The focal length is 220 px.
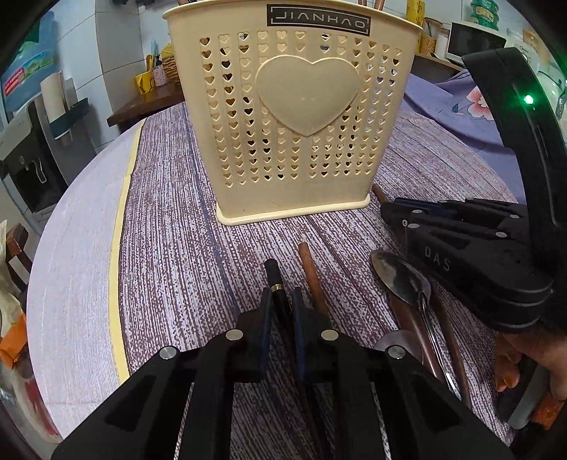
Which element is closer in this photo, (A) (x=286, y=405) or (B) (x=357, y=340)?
(A) (x=286, y=405)

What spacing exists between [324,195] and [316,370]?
0.129m

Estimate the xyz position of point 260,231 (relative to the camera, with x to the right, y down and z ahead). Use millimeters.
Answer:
(-17, -5, 164)

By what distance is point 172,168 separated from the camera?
0.221 m

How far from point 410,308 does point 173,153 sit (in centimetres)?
30.4

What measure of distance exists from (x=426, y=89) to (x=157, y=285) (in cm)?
89.0

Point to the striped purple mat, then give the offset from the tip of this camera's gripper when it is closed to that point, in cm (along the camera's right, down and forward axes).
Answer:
(177, 248), offset (-8.1, -2.7, 2.3)

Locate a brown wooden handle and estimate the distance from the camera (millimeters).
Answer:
(311, 272), 139 millimeters

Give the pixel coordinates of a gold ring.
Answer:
(278, 288)

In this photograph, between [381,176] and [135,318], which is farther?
[381,176]

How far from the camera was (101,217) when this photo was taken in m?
0.177

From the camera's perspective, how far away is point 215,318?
12.1 centimetres

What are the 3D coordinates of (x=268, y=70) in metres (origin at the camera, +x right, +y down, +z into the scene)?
(-0.007, -0.082, 0.083)

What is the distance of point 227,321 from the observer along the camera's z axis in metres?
0.121

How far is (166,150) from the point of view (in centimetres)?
25.4

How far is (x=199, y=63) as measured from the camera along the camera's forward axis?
72mm

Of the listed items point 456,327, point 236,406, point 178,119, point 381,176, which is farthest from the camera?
point 178,119

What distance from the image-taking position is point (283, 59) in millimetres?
79

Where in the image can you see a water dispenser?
(32, 159)

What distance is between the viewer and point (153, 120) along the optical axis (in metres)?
0.320

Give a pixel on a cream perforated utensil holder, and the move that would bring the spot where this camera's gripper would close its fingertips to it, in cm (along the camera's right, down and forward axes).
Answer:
[298, 124], offset (0.9, -9.9, -1.9)

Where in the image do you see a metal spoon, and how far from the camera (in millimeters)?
[400, 280], 121 millimeters

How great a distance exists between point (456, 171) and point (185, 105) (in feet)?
1.718
